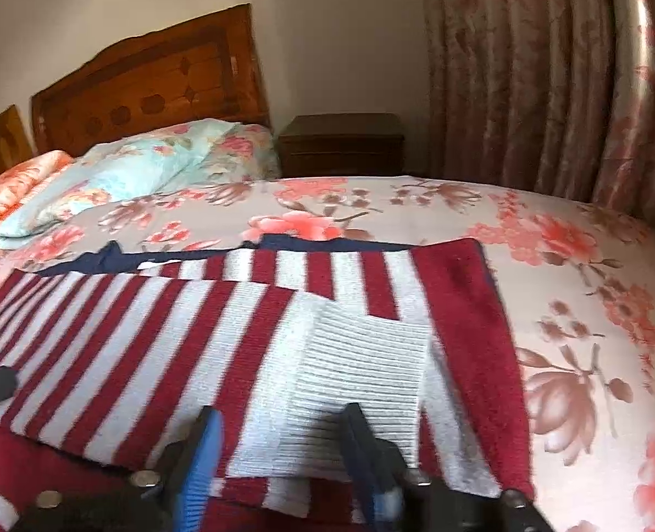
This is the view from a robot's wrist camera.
Of the point at (523, 422) and the dark nightstand at (342, 143), the shallower in depth is the point at (523, 422).
Of the point at (65, 85) and the point at (144, 428), the shallower in depth is the point at (144, 428).
Of the point at (214, 110) and the point at (290, 359), the shallower in depth is the point at (290, 359).
Measured from the camera, the point at (432, 323) is sixteen centimetres away.
The camera sees the point at (436, 336) at a depth of fifteen centimetres.
